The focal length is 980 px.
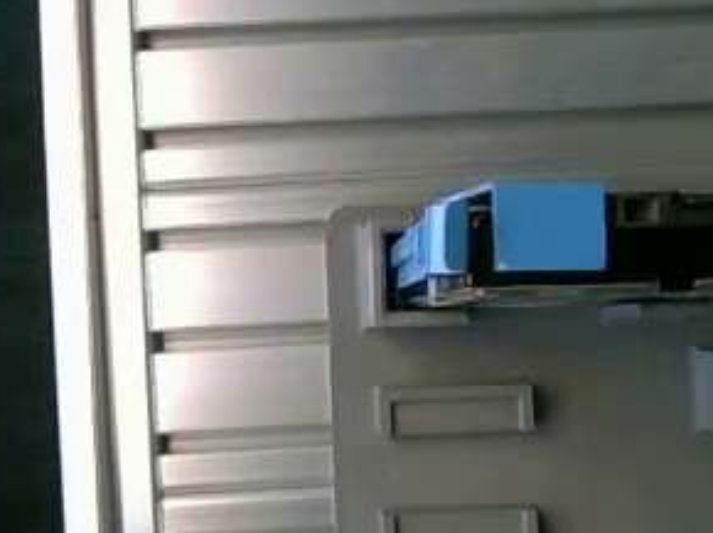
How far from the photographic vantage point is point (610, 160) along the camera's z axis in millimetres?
393

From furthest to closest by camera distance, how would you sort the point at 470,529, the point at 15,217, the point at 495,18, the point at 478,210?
1. the point at 15,217
2. the point at 495,18
3. the point at 470,529
4. the point at 478,210

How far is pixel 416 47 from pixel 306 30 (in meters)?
0.045

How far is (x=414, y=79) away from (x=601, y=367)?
135 millimetres

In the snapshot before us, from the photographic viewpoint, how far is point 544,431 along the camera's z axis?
1.237ft

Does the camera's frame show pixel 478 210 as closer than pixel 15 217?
Yes

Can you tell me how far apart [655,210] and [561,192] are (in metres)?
0.024

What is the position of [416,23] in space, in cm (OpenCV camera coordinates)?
(2.4, -9.7, 39.1)

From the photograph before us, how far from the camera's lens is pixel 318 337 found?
1.254ft

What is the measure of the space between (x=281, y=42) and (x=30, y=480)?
960 mm

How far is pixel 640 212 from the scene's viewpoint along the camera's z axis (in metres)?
0.236

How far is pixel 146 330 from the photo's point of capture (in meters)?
0.380

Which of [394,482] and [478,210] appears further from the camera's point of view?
[394,482]

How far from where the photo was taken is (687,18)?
0.398m

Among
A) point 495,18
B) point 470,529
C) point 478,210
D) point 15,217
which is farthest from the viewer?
point 15,217

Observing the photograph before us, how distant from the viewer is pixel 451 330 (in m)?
0.377

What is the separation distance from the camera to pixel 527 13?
15.50 inches

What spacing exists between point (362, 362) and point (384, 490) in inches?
1.96

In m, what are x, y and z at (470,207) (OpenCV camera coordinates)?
(0.027, -0.014, 0.229)

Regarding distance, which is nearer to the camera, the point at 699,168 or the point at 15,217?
the point at 699,168

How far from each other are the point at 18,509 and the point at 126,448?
913mm

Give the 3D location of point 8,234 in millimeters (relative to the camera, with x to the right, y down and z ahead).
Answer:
(-439, -40, 1210)

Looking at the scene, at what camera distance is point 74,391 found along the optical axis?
0.376m
